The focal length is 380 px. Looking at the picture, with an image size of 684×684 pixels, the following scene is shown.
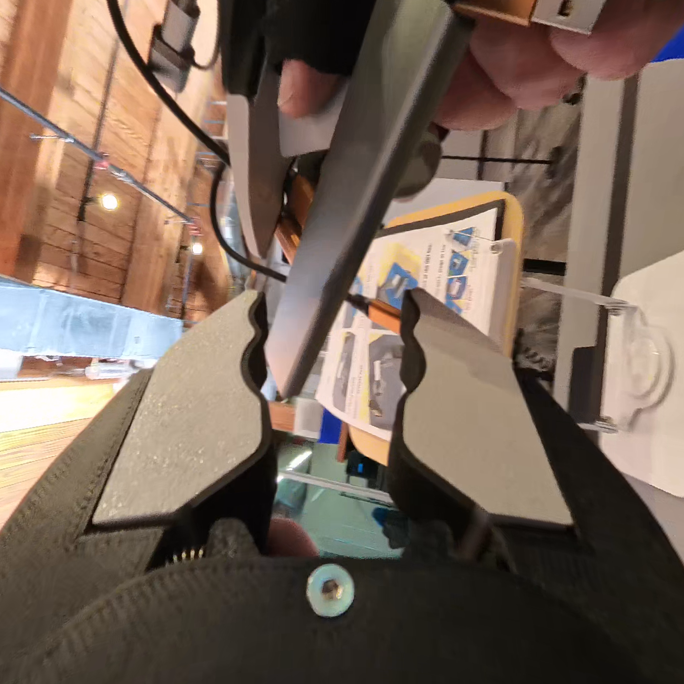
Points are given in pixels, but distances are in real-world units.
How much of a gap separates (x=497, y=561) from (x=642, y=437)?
1.491 feet

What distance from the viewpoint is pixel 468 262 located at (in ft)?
1.43

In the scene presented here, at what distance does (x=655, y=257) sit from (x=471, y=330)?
455mm

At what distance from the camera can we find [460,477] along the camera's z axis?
6.9 centimetres

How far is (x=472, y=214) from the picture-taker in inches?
17.42

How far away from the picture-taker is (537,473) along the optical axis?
70 mm

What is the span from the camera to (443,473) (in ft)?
0.23

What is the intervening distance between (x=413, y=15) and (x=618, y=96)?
68.4 cm

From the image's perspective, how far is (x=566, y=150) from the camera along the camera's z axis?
288.7 centimetres

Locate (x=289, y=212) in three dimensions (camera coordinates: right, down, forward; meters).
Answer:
(-0.021, -0.052, 0.149)

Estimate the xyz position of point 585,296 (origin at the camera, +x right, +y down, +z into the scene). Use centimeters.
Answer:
(27.4, -5.3, 43.8)

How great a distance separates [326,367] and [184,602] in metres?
0.69

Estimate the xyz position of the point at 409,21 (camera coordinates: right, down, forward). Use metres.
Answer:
(0.015, -0.070, 0.080)

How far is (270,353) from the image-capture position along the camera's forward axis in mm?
166

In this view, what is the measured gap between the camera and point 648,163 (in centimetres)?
45.8

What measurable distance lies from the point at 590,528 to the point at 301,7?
13.6cm

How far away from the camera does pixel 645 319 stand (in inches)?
16.70

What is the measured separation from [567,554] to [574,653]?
0.01 metres
